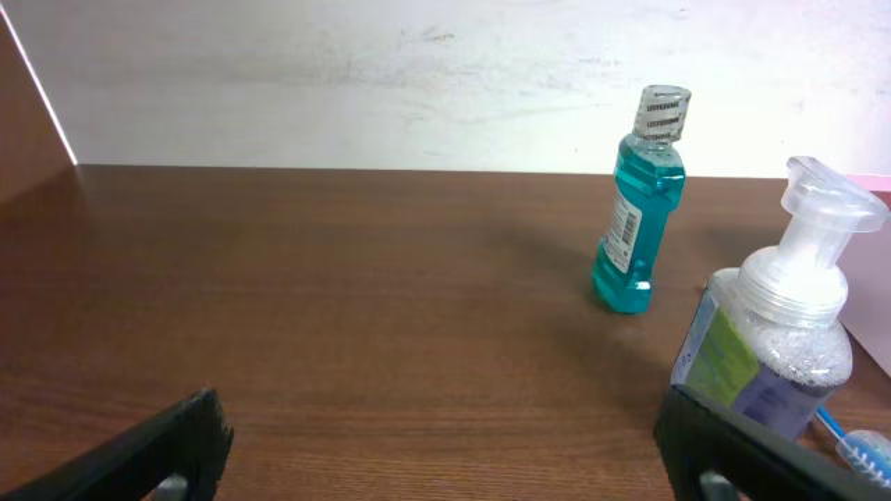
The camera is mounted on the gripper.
<question>In which direction, rightward or leftward from the camera, would a sideways sweep of the pump bottle at [773, 341] bring it into contact with the mouthwash bottle at [639, 209]?</question>
<answer>leftward</answer>
<question>Which side of the mouthwash bottle at [639, 209], right or left from the camera's view, can a gripper come in from sideways with no risk of bumping the pump bottle at [773, 341]?</question>
<answer>left</answer>
<question>By the rule that equal-sized things look smaller with distance, which of two equal-sized objects at these positions would seem largest, the mouthwash bottle at [639, 209] or the pump bottle at [773, 341]?</question>
<answer>the pump bottle</answer>
<question>First claim: the pump bottle at [773, 341] is nearer the camera than the mouthwash bottle at [639, 209]. Second claim: the mouthwash bottle at [639, 209] is nearer the camera than the pump bottle at [773, 341]. Which is false, the first claim or the second claim?</question>
<answer>the second claim</answer>
<question>In top-left-origin pixel coordinates, is the y of the mouthwash bottle at [639, 209] minus the y of the pump bottle at [773, 341] negative or positive?</question>
<answer>negative</answer>
